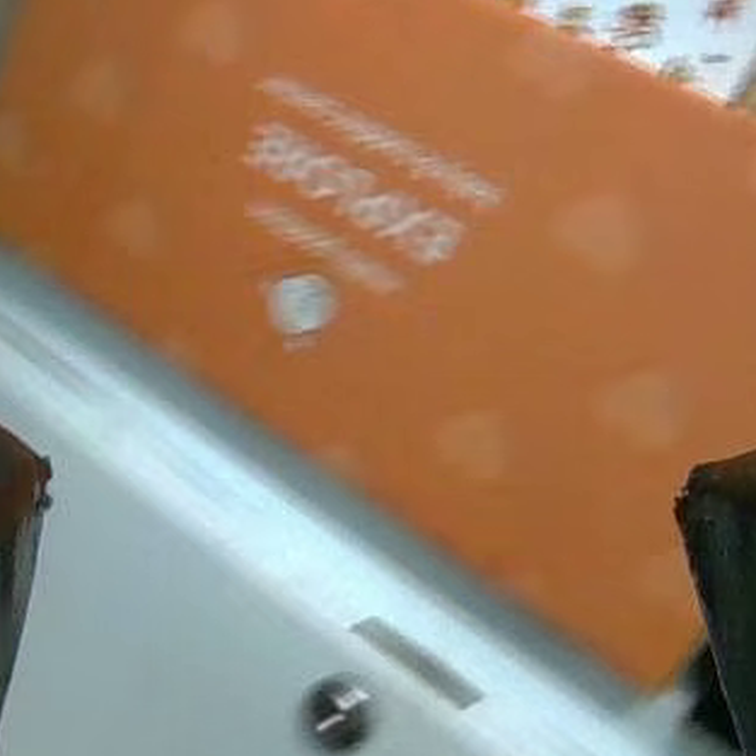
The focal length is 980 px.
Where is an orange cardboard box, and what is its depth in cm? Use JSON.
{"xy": [520, 281], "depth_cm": 33.8}
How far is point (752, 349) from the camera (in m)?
0.31
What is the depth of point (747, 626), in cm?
8.9
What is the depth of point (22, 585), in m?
0.10
